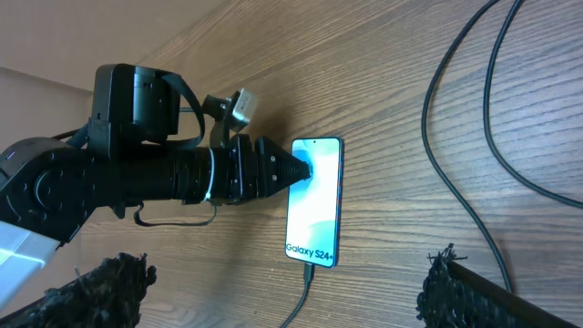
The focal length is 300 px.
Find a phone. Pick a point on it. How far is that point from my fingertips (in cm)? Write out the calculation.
Where the fingertips would meet: at (288, 271), depth ~ 9.5 cm
Phone: at (312, 231), depth ~ 37.2 cm
Forward = object depth - fingertip depth = 37.2 - 9.5 = 27.7 cm
Right of the fingertips ~ 3.1 cm
Down from the fingertips ~ 5.2 cm
Distance = sqrt(forward**2 + right**2 + down**2) = sqrt(27.7**2 + 3.1**2 + 5.2**2) = 28.4 cm
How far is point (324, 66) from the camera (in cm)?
39.3
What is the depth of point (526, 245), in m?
0.253
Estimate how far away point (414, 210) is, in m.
0.310
